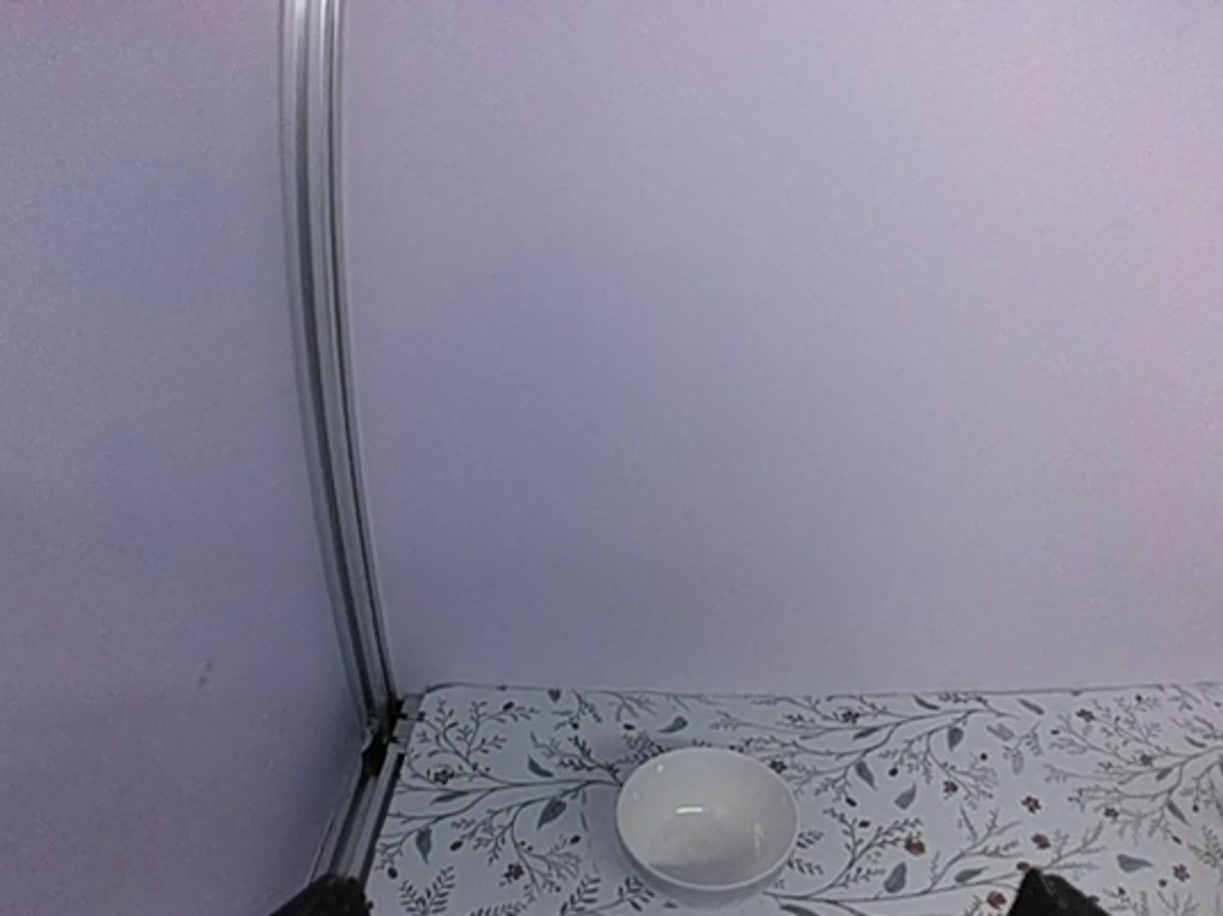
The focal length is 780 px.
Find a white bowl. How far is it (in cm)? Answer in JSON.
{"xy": [705, 817], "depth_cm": 50.5}
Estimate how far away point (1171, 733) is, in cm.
63.1
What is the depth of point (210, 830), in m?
0.367
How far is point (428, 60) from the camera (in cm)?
40.5
